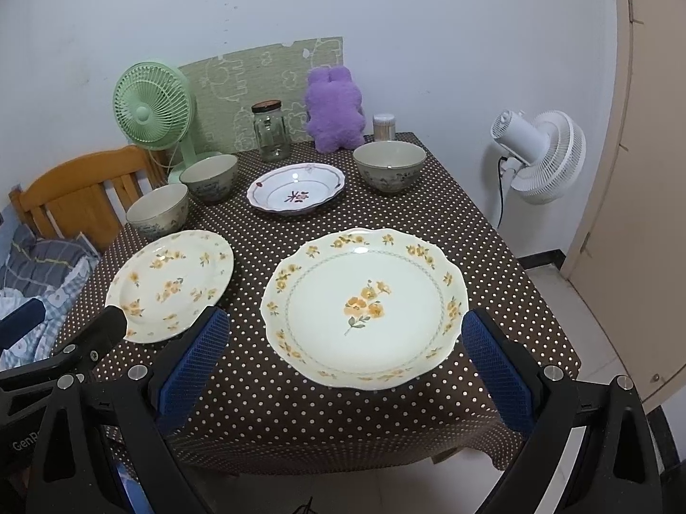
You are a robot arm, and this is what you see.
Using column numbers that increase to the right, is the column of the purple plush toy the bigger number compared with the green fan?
yes

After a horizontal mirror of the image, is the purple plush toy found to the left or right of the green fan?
left

